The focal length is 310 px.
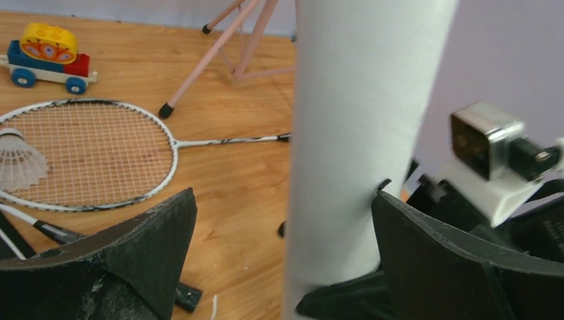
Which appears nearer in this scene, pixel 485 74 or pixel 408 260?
pixel 408 260

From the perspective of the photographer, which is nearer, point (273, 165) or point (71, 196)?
point (71, 196)

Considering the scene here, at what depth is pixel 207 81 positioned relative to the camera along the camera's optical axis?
2.153 ft

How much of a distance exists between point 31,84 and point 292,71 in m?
0.569

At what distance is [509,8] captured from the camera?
0.598 m

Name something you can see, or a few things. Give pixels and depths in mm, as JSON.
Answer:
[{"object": "wood-grain counter", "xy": [230, 180], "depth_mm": 532}, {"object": "white-framed racket", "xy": [87, 155], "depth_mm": 441}, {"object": "red-yellow-blue toy car", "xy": [49, 56], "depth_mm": 443}]

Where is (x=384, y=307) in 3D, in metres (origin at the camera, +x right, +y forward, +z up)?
(0.061, 0.180, -0.088)

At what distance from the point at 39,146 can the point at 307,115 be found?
0.445m

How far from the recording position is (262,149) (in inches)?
24.10

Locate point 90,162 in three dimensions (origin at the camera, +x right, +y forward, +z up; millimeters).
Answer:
(-273, 437, -4)

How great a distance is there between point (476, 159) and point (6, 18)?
2.344 feet

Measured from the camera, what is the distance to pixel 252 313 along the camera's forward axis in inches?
16.35

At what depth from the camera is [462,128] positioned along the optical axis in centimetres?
20.0

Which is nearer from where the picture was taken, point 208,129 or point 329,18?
point 329,18

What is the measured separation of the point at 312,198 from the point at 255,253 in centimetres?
34.5

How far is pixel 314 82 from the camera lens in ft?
0.418

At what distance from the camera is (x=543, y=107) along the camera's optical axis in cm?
58.9

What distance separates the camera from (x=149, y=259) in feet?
0.325
